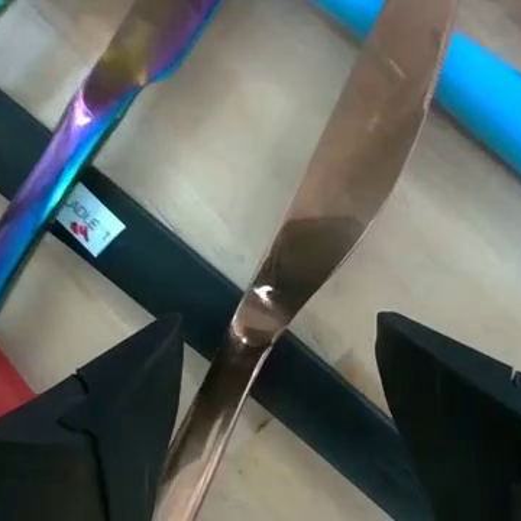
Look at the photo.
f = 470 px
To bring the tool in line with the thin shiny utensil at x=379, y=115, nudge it right.
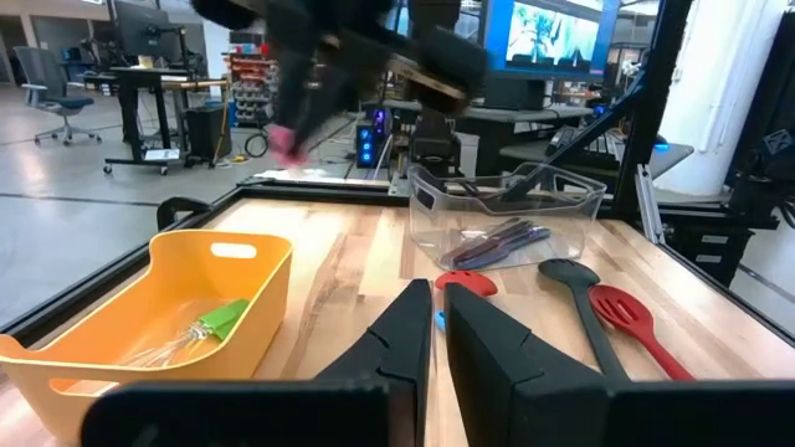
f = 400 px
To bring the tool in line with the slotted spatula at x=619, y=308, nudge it right.
